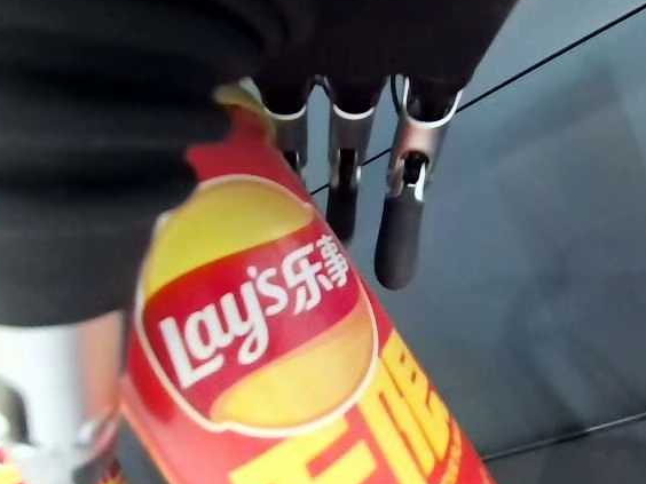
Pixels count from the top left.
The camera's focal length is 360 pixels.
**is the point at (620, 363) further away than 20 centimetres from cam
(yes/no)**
yes

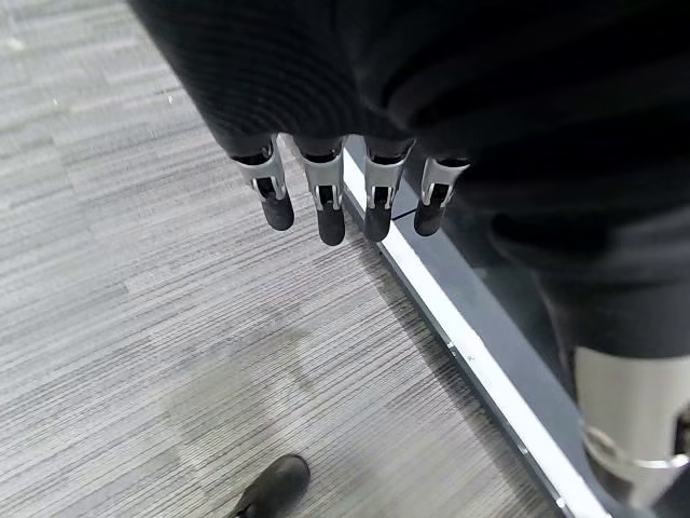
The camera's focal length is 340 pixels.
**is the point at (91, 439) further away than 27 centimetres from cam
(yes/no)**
yes

